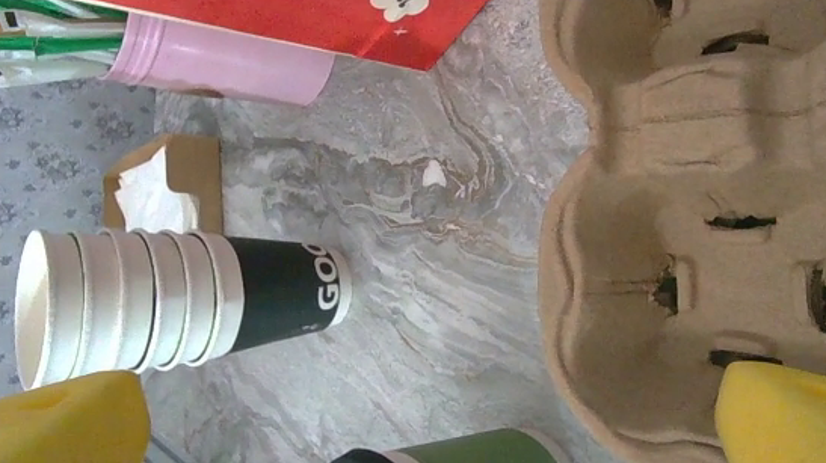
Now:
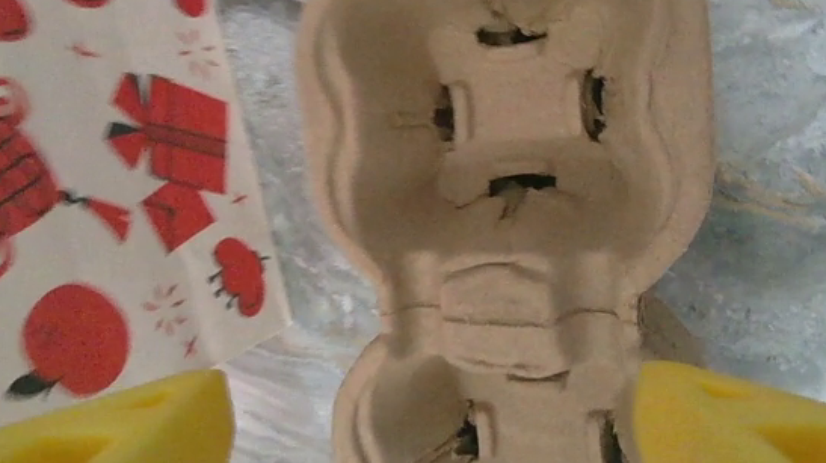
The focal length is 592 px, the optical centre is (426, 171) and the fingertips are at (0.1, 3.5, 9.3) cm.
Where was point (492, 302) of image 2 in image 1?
[687, 101]
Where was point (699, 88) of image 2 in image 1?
out of view
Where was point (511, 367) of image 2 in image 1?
[703, 163]
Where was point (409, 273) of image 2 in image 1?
[618, 102]
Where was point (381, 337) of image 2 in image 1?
[588, 149]
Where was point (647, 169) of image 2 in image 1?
out of view
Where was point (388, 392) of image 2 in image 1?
[592, 211]
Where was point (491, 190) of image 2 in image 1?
[703, 53]
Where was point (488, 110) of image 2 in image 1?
out of view
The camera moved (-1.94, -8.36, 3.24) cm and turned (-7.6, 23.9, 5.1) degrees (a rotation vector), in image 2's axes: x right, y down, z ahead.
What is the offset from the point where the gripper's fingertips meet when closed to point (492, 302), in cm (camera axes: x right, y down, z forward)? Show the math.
Match in image 1: (687, 101)
Lens distortion: small
Without the rotation = (687, 101) rotated by (7.6, -23.9, -5.1) degrees = (418, 17)
Disparity in y = 17 - 302 = -285 px
Pixels from centre = 17 - 171 = -154 px
Depth = (focal length * move down - pixels from centre * move ahead) / disparity = (592 * (-8.36) - (-154) * 3.24) / (-285) = (-4949.12 - (-498.96)) / (-285) = -4450.16 / (-285) = 15.6 cm
Right of the camera = (x - centre x) * depth / focal length = (492 - 426) * 15.6 / 592 = 1.7 cm
Down from the camera = (y - centre y) * depth / focal length = (302 - 171) * 15.6 / 592 = 3.5 cm
From the fingertips = (right, down, depth) - fingertips = (1.7, 3.5, 15.6) - (0.1, 3.5, 9.3) = (1.6, 0.0, 6.3) cm
Would the fingertips close on that exact spot? no
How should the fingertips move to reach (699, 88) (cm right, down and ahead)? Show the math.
Match in image 1: out of view, so can't triangulate
Estimated depth: about 13.4 cm
Right of the camera = (x - centre x) * depth / focal length = (699 - 426) * 13.4 / 592 = 6.2 cm
Down from the camera = (y - centre y) * depth / focal length = (88 - 171) * 13.4 / 592 = -1.9 cm
From the fingertips = (right, down, depth) - fingertips = (6.2, -1.9, 13.4) - (0.1, 3.5, 9.3) = (6.1, -5.4, 4.1) cm
Would the fingertips close on that exact spot? no
